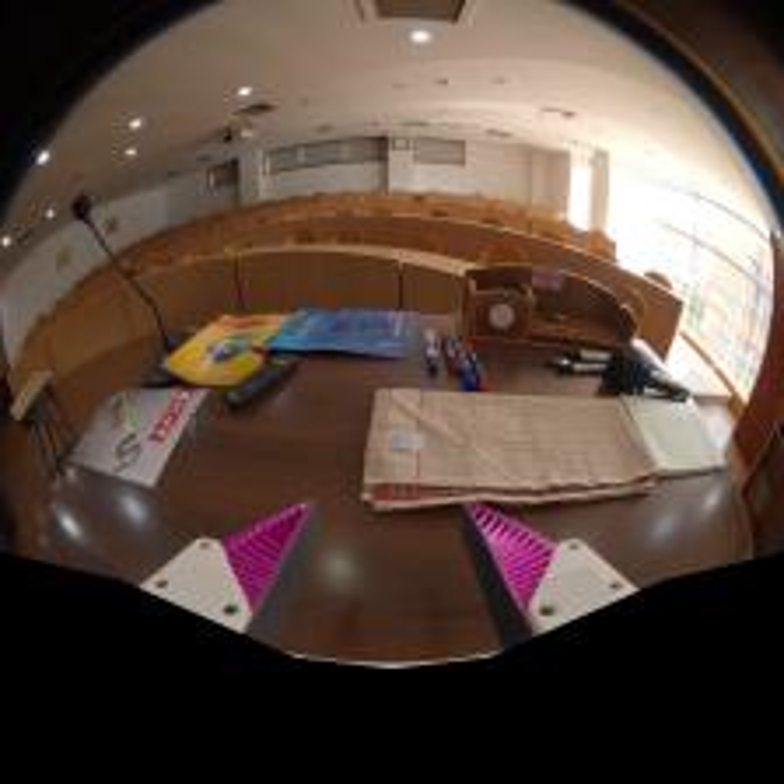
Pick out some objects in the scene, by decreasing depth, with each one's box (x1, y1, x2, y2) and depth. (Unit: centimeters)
- wooden chair: [224, 238, 252, 256], 312.0 cm
- wooden chair: [410, 234, 441, 252], 234.2 cm
- wooden chair: [480, 245, 528, 266], 228.5 cm
- blue booklet: [266, 308, 416, 357], 59.0 cm
- yellow magazine: [161, 315, 290, 385], 55.9 cm
- wooden desk organizer: [458, 266, 637, 350], 52.4 cm
- black remote control: [220, 354, 298, 410], 48.5 cm
- black microphone: [606, 350, 690, 402], 43.4 cm

